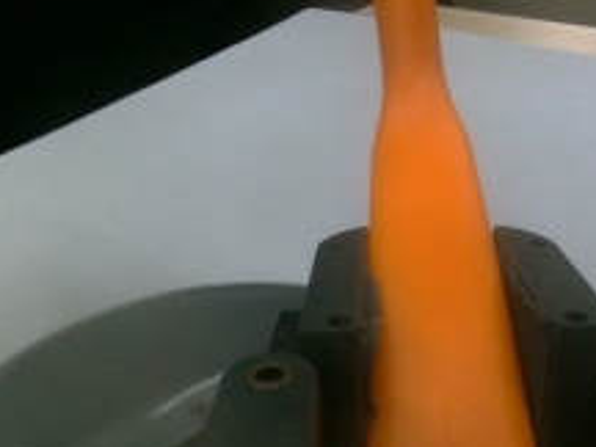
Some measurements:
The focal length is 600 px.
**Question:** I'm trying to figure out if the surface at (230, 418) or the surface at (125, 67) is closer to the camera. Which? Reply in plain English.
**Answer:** Of the surface at (230, 418) and the surface at (125, 67), the one in front from the camera's view is the surface at (230, 418).

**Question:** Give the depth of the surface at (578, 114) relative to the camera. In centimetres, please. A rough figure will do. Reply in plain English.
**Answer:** The estimated depth of the surface at (578, 114) from the camera is 33 centimeters.

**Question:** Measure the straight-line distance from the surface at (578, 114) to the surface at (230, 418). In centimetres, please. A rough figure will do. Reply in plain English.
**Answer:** Measured point to point, the surface at (578, 114) and the surface at (230, 418) are 32 centimeters apart.

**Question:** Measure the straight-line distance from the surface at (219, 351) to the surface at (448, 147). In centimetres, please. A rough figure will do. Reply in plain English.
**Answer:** The vector from the surface at (219, 351) to the surface at (448, 147) has a length of 13 centimeters.

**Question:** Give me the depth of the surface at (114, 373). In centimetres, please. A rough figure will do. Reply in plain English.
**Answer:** The surface at (114, 373) lies at roughly 22 centimeters from the camera.

